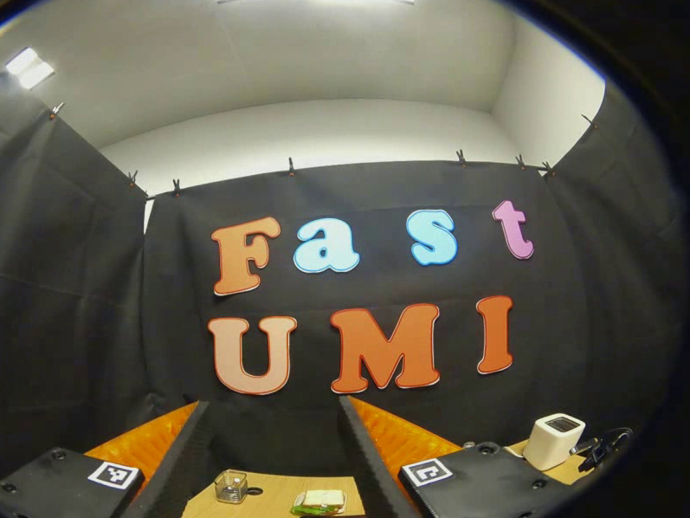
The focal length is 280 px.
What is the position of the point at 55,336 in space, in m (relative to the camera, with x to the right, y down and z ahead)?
(-0.707, 0.218, 0.379)

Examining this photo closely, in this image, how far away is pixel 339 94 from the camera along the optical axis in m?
2.201

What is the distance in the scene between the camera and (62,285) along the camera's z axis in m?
0.447

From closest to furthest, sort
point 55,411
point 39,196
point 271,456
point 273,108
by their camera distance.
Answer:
point 55,411 → point 39,196 → point 271,456 → point 273,108

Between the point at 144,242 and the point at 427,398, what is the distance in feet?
4.104

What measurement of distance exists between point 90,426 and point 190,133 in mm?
2547

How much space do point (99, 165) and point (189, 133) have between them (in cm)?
168.0

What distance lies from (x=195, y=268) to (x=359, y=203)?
0.681 m

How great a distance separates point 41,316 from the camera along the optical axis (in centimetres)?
34.6

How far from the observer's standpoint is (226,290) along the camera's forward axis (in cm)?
90.7

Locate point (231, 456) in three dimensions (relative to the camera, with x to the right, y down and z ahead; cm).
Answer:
(-35.2, 82.5, 71.0)

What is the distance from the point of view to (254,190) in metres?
1.055

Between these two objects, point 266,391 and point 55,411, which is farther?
point 266,391

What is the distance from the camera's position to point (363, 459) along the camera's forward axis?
8.7 cm

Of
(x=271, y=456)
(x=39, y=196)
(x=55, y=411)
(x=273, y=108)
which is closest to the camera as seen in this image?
(x=55, y=411)

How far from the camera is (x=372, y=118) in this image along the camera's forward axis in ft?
7.111

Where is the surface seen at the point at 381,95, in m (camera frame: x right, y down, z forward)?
(0.479, -1.752, 2.234)

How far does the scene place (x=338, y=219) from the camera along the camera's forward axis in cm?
98.6

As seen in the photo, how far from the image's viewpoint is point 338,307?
88.0 centimetres

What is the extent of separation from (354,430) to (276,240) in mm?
918

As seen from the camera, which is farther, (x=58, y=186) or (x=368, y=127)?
(x=368, y=127)

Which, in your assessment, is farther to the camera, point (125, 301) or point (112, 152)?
point (112, 152)

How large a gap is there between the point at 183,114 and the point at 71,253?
2.240 meters
